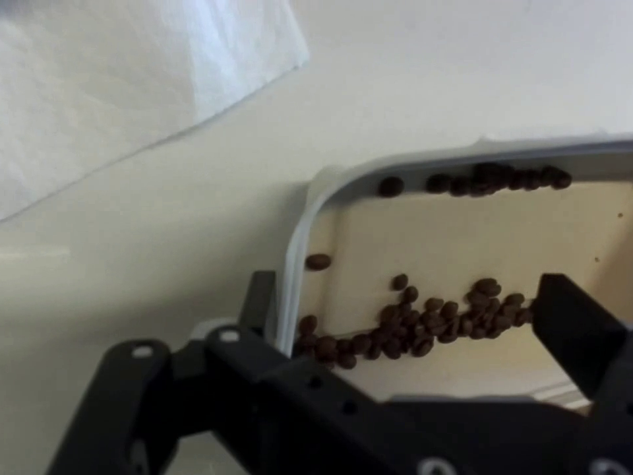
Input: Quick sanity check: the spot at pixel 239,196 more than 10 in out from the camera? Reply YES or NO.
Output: NO
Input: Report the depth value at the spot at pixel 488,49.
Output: Its depth is about 8.1 in.
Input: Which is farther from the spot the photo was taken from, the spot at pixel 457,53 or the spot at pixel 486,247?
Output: That's the spot at pixel 486,247.
